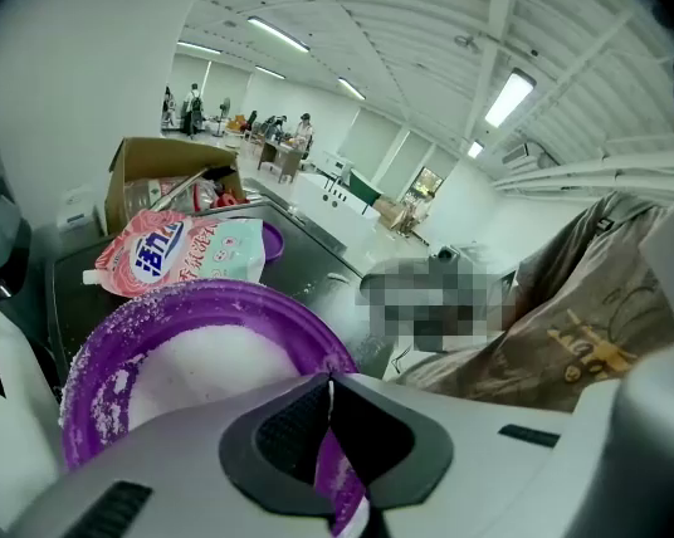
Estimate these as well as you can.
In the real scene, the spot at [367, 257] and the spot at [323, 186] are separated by 1.28 metres, point to point.
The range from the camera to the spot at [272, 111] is 4.57 metres.
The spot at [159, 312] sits 0.09 metres from the camera.
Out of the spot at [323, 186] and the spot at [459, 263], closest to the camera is the spot at [459, 263].
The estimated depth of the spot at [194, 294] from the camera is 0.11 metres.
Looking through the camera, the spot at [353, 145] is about 4.48 metres away.
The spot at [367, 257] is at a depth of 2.87 metres.
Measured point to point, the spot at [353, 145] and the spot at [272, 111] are 2.76 metres apart.
